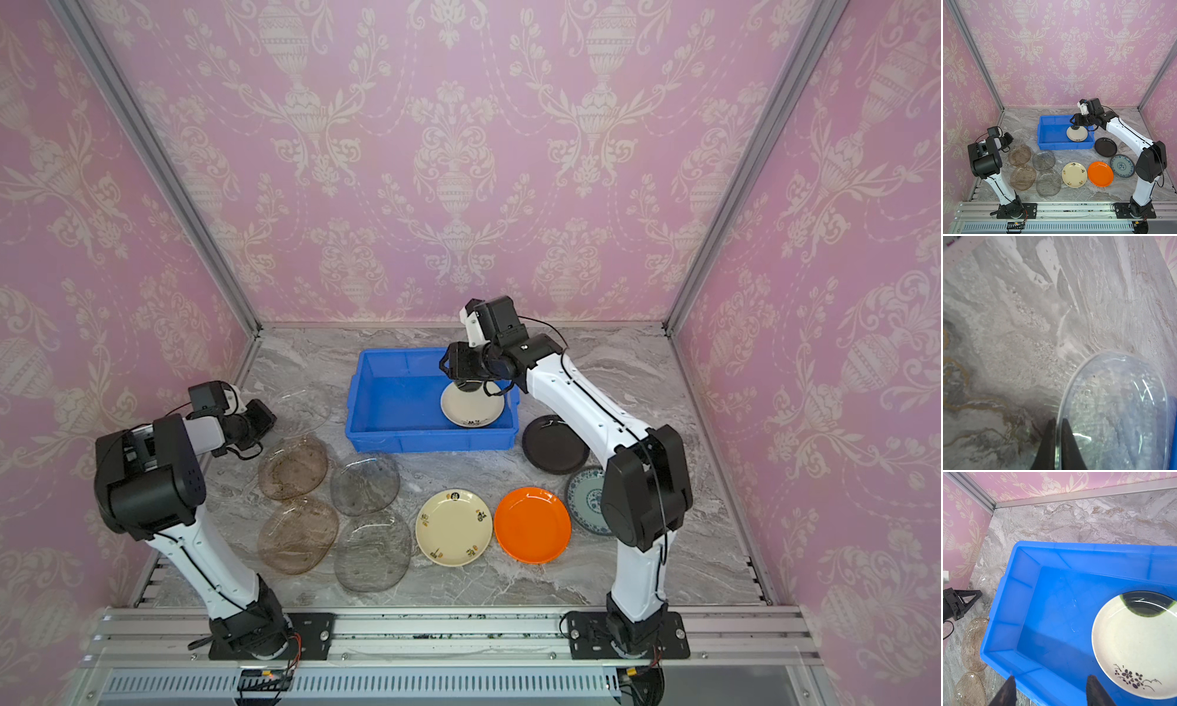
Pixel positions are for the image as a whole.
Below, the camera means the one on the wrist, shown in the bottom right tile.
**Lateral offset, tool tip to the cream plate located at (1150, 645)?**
I need to move sideways to line up with the cream plate located at (1150, 645), and the move is 0.160 meters right.

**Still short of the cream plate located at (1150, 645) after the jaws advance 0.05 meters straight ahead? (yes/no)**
Yes.

